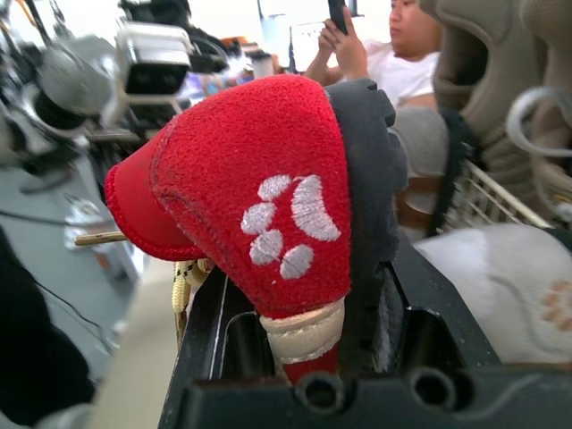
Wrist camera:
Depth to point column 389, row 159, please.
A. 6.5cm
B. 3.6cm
A
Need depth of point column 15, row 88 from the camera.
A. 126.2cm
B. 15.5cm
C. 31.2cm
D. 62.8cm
C
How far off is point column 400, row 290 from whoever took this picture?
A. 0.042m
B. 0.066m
B
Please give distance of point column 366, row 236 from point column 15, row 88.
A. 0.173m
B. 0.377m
B
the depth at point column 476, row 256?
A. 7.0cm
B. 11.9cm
B
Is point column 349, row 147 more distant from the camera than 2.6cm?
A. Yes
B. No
A
